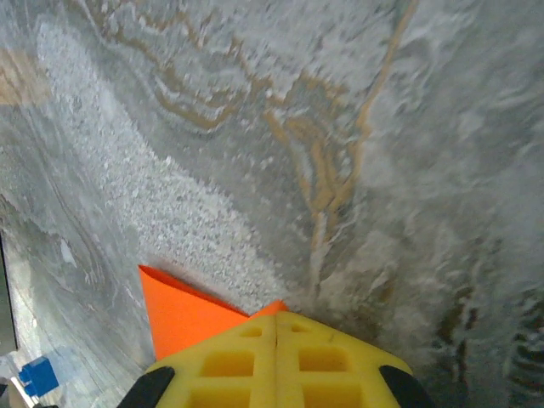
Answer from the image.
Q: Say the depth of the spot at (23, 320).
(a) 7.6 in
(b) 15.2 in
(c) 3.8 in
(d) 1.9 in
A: (b) 15.2 in
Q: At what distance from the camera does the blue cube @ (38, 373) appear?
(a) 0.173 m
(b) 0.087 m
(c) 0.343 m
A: (c) 0.343 m
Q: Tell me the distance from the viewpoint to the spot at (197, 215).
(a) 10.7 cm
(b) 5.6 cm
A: (a) 10.7 cm
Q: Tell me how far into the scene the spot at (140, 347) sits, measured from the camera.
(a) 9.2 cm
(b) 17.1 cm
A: (b) 17.1 cm
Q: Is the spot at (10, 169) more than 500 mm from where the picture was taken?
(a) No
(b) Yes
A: (a) No
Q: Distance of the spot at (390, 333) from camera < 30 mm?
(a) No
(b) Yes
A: (a) No
